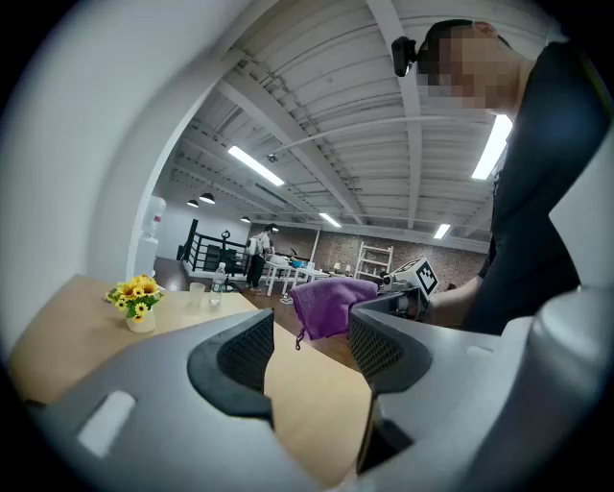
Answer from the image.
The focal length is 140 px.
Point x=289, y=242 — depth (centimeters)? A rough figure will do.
around 608 centimeters

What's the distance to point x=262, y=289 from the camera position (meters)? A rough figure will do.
around 3.49 meters

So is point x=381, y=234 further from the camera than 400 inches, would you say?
no

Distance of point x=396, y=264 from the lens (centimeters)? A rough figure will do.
around 427 centimeters

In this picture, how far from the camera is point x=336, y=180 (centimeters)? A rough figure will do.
around 286 centimeters

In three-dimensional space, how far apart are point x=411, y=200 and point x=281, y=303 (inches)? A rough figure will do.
around 142 inches

